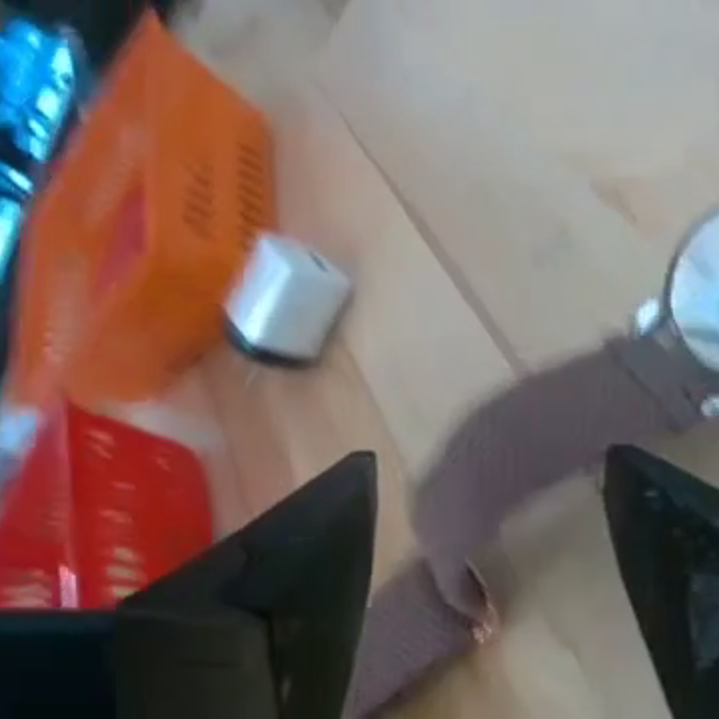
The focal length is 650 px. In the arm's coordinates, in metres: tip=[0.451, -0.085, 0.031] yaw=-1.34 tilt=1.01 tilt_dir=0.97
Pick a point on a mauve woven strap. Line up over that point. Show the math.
Mauve woven strap: pixel (620, 396)
Where the gripper would land: (620, 497)
Error right in the picture: about 0.009 m
Error up in the picture: about 0.017 m
Picture right, in the arm's axes = (cos(yaw), sin(yaw)) = (cos(-1.34), sin(-1.34)) = (0.229, -0.973)
Picture up, in the arm's axes = (-sin(yaw), cos(yaw)) = (0.973, 0.229)
Move = error right * picture right + error up * picture up = 0.009 * (0.229, -0.973) + 0.017 * (0.973, 0.229) = (0.019, -0.005) m
Goal = tip + move = (0.451, -0.085) + (0.019, -0.005) = (0.470, -0.090) m
Distance to move = sqrt(0.019^2 + (-0.005)^2) = 0.01965 m
Lined up already (within 0.02 m)? 0.01965 < 0.02, so yes
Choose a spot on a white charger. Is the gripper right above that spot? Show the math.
White charger: pixel (290, 292)
Where the gripper would land: (620, 497)
Error right in the picture: about -0.089 m
Error up in the picture: about 0.068 m
Picture right, in the arm's axes = (cos(yaw), sin(yaw)) = (cos(-1.34), sin(-1.34)) = (0.229, -0.973)
Picture up, in the arm's axes = (-sin(yaw), cos(yaw)) = (0.973, 0.229)
Move = error right * picture right + error up * picture up = -0.089 * (0.229, -0.973) + 0.068 * (0.973, 0.229) = (0.046, 0.102) m
Goal = tip + move = (0.451, -0.085) + (0.046, 0.102) = (0.497, 0.017) m
Distance to move = sqrt(0.046^2 + 0.102^2) = 0.112 m
Lined up (within 0.02 m)? 0.112 >= 0.02, so no
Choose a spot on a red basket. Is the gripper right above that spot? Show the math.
Red basket: pixel (104, 520)
Where the gripper would land: (620, 497)
Error right in the picture: about -0.159 m
Error up in the picture: about 0.004 m
Picture right, in the arm's axes = (cos(yaw), sin(yaw)) = (cos(-1.34), sin(-1.34)) = (0.229, -0.973)
Picture up, in the arm's axes = (-sin(yaw), cos(yaw)) = (0.973, 0.229)
Move = error right * picture right + error up * picture up = -0.159 * (0.229, -0.973) + 0.004 * (0.973, 0.229) = (-0.033, 0.156) m
Goal = tip + move = (0.451, -0.085) + (-0.033, 0.156) = (0.418, 0.071) m
Distance to move = sqrt((-0.033)^2 + 0.156^2) = 0.159 m
Lined up (within 0.02 m)? 0.159 >= 0.02, so no
